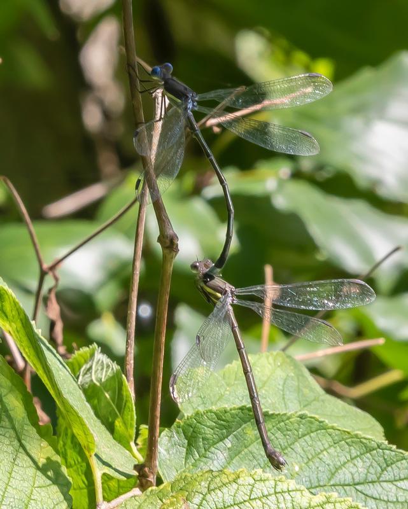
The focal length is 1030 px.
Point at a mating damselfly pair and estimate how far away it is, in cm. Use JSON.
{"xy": [207, 270], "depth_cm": 24.3}
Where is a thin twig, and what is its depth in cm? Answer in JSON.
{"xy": [134, 292], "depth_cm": 21.2}
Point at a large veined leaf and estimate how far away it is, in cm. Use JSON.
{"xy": [279, 394], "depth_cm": 23.2}
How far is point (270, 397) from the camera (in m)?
0.230
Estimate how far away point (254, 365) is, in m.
0.233
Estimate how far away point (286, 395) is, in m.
0.231
